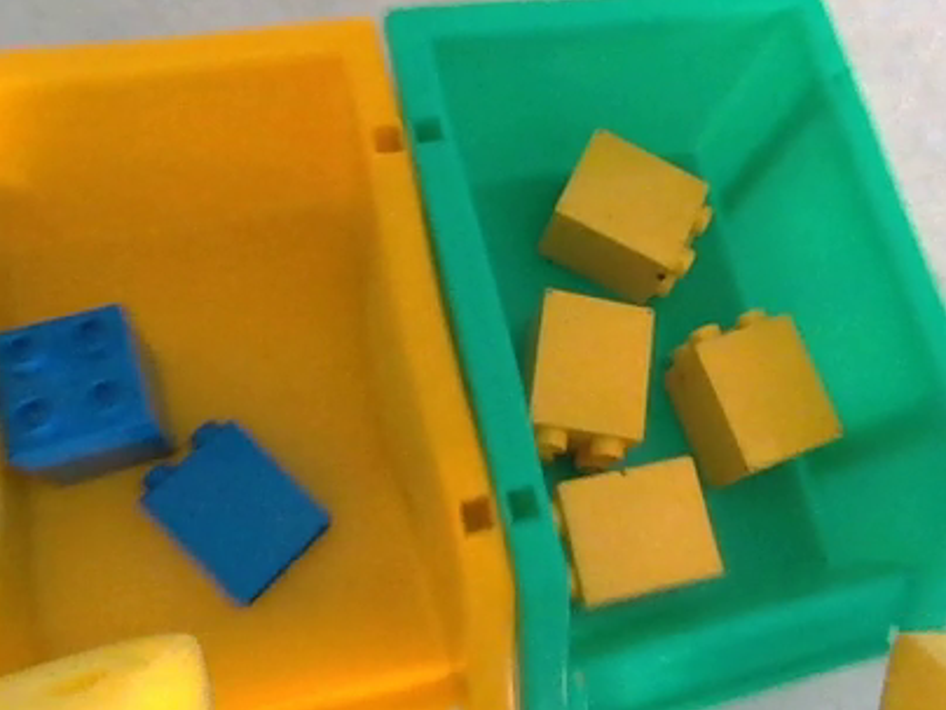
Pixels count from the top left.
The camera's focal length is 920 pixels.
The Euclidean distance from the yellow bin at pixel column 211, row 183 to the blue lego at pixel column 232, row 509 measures 9.0 centimetres.
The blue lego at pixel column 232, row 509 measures 3.9 centimetres across.
